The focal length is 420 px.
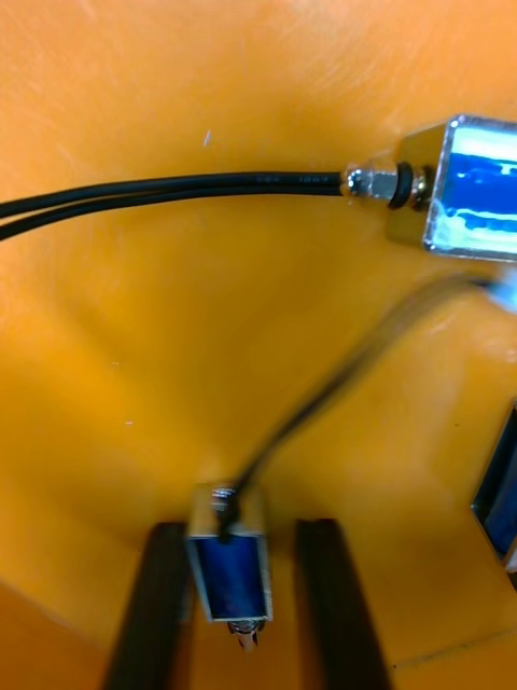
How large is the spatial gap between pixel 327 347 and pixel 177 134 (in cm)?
4.3

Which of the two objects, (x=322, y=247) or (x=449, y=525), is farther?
(x=449, y=525)

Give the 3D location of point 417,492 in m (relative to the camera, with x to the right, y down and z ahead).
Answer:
(0.038, 0.035, 0.094)

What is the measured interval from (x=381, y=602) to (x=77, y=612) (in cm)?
8.3

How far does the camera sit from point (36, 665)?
10.8 centimetres

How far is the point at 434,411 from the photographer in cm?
8.4

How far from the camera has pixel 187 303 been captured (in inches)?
2.88

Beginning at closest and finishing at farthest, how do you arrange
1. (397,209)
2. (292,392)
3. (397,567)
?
(397,209) → (292,392) → (397,567)

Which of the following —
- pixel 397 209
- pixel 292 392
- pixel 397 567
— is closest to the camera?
pixel 397 209

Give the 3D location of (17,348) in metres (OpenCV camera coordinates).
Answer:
(-0.042, 0.003, 0.077)

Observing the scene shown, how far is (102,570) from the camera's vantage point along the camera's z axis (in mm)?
106

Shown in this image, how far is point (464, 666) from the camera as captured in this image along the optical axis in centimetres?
12.6

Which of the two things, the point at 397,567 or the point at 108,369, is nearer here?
the point at 108,369

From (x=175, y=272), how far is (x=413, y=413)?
5.4 cm

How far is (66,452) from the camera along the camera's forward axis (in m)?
0.089

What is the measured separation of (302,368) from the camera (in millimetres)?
79

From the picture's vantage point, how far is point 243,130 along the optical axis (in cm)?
6.1

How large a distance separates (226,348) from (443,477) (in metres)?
0.056

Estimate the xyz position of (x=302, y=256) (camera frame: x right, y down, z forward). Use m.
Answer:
(0.009, -0.013, 0.069)

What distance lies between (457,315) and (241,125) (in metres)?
0.048

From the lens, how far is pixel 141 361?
3.09 inches

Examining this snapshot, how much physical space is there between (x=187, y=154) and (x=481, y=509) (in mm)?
90
